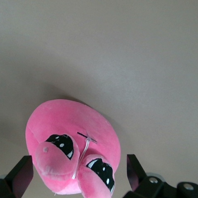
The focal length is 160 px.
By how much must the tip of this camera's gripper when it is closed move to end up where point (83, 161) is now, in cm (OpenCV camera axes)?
(0.1, 1.8, 3.5)

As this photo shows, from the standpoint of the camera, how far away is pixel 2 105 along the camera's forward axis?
338mm

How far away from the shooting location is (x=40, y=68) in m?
0.331

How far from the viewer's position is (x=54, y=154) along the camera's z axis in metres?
0.179

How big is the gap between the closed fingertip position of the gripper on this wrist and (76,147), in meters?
0.040

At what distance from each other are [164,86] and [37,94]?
0.274 m

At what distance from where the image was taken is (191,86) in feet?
1.153

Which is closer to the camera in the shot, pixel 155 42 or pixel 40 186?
pixel 155 42

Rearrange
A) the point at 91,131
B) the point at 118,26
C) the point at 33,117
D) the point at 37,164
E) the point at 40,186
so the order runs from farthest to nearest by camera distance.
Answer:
the point at 40,186 → the point at 118,26 → the point at 33,117 → the point at 91,131 → the point at 37,164

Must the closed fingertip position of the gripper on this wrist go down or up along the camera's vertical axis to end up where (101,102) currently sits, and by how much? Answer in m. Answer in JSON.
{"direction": "up", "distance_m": 0.052}

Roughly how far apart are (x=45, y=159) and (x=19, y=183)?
58 mm

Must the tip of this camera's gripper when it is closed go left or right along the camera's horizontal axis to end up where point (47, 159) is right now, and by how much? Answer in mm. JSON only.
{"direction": "left", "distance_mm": 39}

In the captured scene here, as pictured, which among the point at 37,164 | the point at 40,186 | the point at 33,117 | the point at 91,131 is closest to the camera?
the point at 37,164

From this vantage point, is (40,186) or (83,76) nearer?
(83,76)

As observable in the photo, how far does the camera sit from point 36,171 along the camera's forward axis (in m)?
0.364

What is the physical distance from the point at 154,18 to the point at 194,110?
21.4 centimetres

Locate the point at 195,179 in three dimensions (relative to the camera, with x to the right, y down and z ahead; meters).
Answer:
(0.229, 0.192, 0.385)

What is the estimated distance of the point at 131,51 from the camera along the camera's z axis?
0.334 m

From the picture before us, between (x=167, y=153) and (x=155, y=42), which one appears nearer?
(x=155, y=42)

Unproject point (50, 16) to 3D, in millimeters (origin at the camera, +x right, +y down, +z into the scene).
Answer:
(-97, -167, 317)

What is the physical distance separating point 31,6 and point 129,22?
0.660 ft

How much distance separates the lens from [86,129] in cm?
23.6

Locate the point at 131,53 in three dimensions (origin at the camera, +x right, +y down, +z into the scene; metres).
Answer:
(0.067, -0.094, 0.335)

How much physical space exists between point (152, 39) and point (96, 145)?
24.3cm

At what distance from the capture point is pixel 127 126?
1.175ft

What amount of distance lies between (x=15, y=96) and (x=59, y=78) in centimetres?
10.6

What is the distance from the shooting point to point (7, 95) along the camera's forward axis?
336mm
